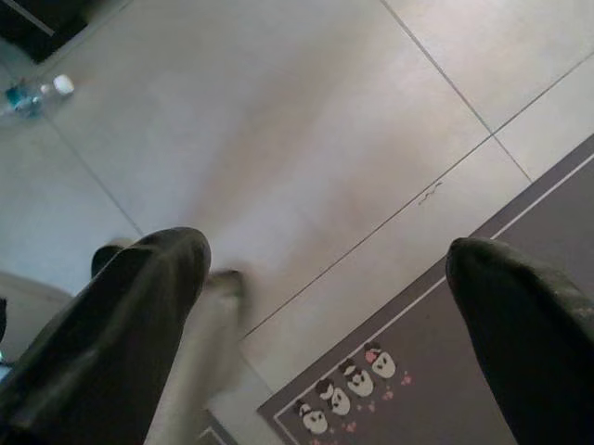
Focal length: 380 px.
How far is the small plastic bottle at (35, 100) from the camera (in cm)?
58.1
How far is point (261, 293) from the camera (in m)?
0.628
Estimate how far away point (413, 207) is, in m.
0.625
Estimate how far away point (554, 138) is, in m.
0.629
